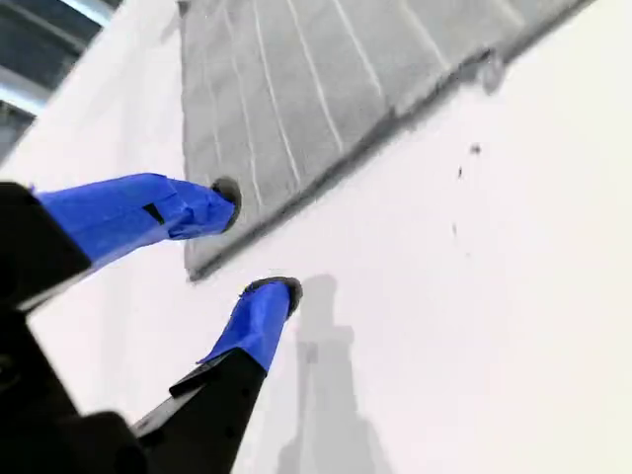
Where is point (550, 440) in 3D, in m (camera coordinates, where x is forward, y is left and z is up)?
(0.105, -0.054, -0.048)

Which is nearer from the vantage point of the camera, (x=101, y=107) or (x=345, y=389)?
(x=345, y=389)

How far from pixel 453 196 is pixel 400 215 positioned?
0.065ft

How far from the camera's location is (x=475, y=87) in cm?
14.9

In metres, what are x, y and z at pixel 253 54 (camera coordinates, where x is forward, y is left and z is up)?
(0.262, 0.039, 0.106)

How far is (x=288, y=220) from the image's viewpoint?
0.195 m

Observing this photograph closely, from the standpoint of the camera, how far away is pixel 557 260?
0.115m

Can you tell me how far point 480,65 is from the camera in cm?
14.3

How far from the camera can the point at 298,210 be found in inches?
7.56

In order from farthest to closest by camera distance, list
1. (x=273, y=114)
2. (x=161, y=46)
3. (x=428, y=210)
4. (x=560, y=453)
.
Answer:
(x=161, y=46) > (x=273, y=114) > (x=428, y=210) > (x=560, y=453)

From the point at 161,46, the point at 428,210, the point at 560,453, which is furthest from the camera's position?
the point at 161,46

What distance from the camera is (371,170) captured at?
0.557 feet

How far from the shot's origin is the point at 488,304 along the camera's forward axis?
12.4 centimetres

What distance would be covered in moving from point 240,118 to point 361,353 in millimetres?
155

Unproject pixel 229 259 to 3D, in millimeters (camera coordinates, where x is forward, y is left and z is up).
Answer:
(216, 44, -11)

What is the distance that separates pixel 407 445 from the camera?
0.128 m

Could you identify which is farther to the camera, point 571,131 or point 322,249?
point 322,249

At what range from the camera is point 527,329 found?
11.5 centimetres

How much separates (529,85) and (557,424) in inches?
3.75

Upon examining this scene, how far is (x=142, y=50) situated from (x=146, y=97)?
0.271ft

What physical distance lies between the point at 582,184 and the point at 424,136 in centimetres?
5.6

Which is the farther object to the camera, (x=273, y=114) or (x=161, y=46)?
(x=161, y=46)

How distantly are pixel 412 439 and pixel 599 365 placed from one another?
0.054 metres
